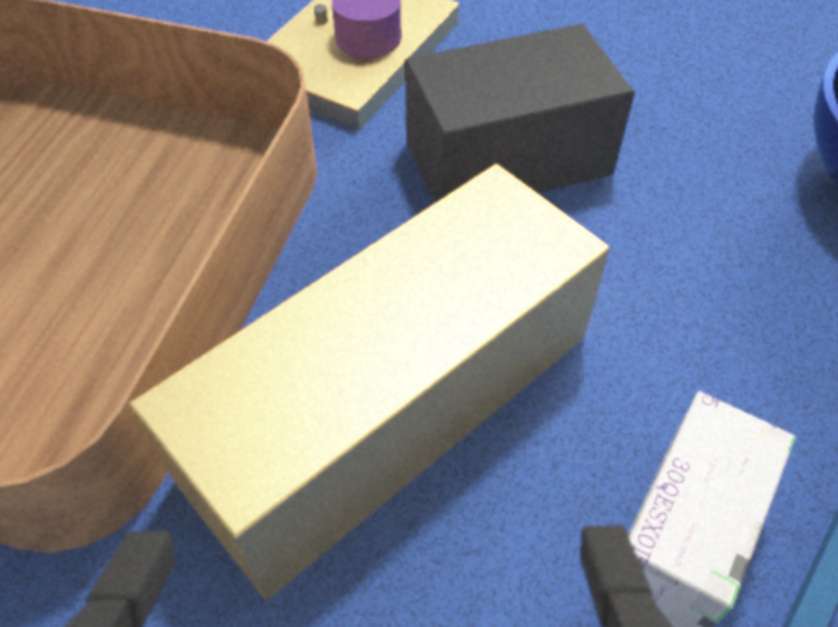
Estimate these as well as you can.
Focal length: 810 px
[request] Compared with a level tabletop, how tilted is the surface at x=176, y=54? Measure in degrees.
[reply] 90 degrees.
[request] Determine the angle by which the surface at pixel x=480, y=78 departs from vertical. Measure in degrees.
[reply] 90 degrees.
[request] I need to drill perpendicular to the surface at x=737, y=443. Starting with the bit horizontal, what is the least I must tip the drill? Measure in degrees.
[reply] 90 degrees.
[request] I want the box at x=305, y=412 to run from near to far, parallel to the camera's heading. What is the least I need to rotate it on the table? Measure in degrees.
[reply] 48 degrees.
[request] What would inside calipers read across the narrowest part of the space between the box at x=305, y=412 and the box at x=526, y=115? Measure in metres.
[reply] 0.030 meters.
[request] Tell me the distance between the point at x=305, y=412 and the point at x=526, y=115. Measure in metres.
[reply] 0.170 meters.
